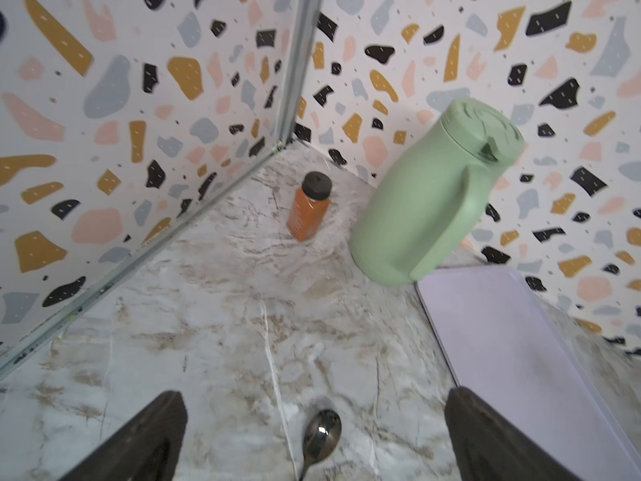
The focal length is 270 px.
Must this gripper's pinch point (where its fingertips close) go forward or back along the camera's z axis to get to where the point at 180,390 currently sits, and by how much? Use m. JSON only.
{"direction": "forward", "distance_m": 0.193}

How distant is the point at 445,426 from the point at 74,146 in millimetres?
516

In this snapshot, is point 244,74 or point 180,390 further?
point 244,74

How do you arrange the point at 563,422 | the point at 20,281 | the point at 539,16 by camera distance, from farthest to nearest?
1. the point at 563,422
2. the point at 539,16
3. the point at 20,281

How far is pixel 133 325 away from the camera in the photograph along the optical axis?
0.307 metres

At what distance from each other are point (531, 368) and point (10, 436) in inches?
25.99

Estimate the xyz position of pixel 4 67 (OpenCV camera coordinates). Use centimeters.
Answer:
(-22.8, -11.7, 19.4)

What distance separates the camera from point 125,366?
28.3 centimetres

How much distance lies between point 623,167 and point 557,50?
18.9 cm

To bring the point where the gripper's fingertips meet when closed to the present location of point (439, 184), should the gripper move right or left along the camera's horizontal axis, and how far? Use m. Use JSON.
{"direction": "right", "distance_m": 0.133}

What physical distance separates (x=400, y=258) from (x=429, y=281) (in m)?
0.129

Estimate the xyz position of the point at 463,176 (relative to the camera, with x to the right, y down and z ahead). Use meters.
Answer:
(0.149, -0.062, 0.284)

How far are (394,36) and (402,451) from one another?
0.552 meters

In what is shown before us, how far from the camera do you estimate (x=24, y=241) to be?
26.1cm

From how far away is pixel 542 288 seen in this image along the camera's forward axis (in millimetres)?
550

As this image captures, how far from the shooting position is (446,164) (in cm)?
29.1

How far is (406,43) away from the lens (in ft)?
1.423

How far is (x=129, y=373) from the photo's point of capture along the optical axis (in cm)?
28.1

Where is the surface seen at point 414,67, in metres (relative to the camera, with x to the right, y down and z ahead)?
(0.152, -0.263, 0.447)

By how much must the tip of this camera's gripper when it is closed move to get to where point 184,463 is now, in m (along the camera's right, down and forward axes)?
(-0.132, 0.151, 0.162)

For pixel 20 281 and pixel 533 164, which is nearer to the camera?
pixel 20 281

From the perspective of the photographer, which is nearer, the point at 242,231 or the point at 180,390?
the point at 180,390

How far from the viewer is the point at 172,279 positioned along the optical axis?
349mm

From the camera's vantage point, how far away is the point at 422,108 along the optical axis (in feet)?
1.552

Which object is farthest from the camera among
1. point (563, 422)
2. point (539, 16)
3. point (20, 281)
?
point (563, 422)

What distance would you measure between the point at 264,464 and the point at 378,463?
5.10 inches

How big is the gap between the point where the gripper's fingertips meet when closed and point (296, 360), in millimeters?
263
